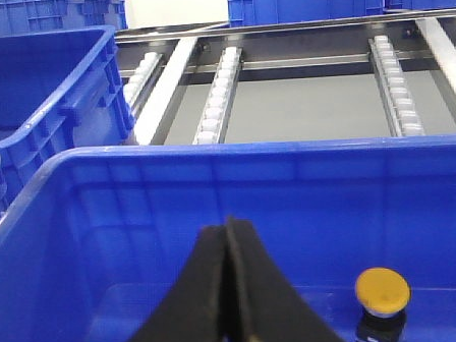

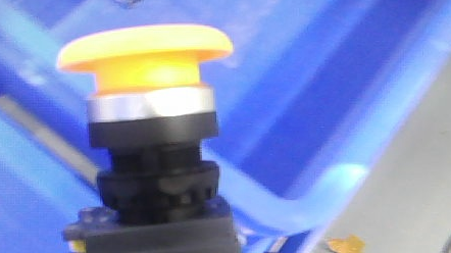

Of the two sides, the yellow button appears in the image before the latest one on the right.
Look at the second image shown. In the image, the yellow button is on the left.
